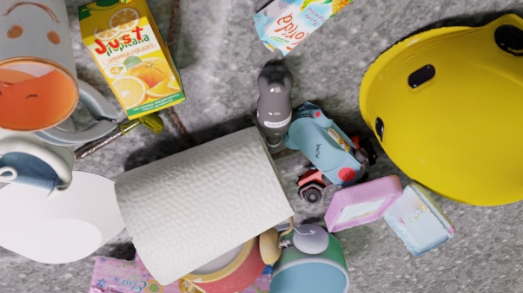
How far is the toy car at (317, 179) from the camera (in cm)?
91.9
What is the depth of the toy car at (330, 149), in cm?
86.4
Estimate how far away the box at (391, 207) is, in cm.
94.4
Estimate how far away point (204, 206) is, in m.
0.796
